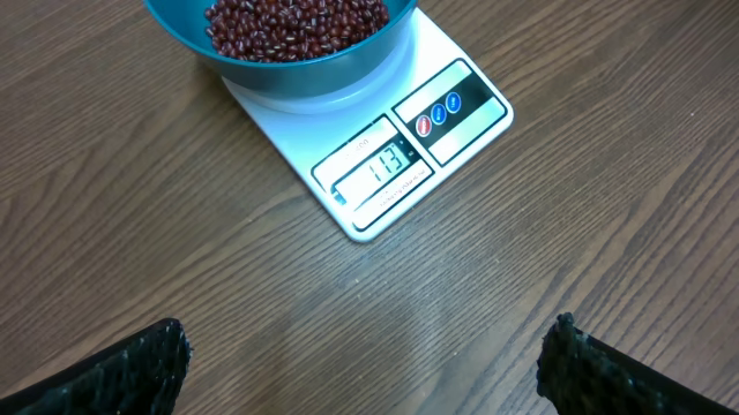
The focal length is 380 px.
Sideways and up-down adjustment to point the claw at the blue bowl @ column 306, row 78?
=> Left by 3.4cm and up by 4.6cm
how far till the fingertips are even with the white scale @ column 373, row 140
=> Roughly 18.5cm
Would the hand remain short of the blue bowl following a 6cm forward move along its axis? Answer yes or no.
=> Yes
